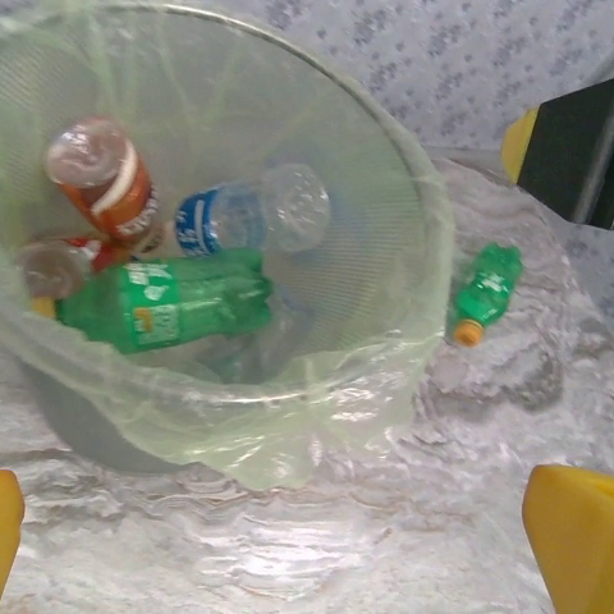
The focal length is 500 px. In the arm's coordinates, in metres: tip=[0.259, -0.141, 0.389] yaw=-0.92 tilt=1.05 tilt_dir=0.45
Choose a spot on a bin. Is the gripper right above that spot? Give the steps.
Bin: pixel (392, 193)
Going straight down, the gripper lands at: (122, 593)
Error right in the image ≈ 0.116 m
Error up in the image ≈ 0.211 m
Image right, in the arm's axes = (cos(yaw), sin(yaw)) = (cos(-0.92), sin(-0.92)) = (0.606, -0.796)
Image up, in the arm's axes = (-sin(yaw), cos(yaw)) = (0.796, 0.606)
Move = error right * image right + error up * image up = 0.116 * (0.606, -0.796) + 0.211 * (0.796, 0.606) = (0.238, 0.036) m
Goal = tip + move = (0.259, -0.141) + (0.238, 0.036) = (0.497, -0.105) m
Length of the move = sqrt(0.238^2 + 0.036^2) = 0.241 m
Lined up (within 0.02 m)? 0.241 >= 0.02, so no
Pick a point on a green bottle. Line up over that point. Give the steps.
Green bottle: pixel (169, 299)
Going straight down, the gripper lands at: (122, 593)
Error right in the image ≈ -0.007 m, after correcting for the viewing angle (in raw pixels, the point is right of the landing spot)
Error up in the image ≈ 0.156 m
Image right, in the arm's axes = (cos(yaw), sin(yaw)) = (cos(-0.92), sin(-0.92)) = (0.606, -0.796)
Image up, in the arm's axes = (-sin(yaw), cos(yaw)) = (0.796, 0.606)
Move = error right * image right + error up * image up = -0.007 * (0.606, -0.796) + 0.156 * (0.796, 0.606) = (0.120, 0.100) m
Goal = tip + move = (0.259, -0.141) + (0.120, 0.100) = (0.379, -0.041) m
Length of the move = sqrt(0.120^2 + 0.100^2) = 0.156 m
Lined up before moving (within 0.02 m)? 0.156 >= 0.02, so no
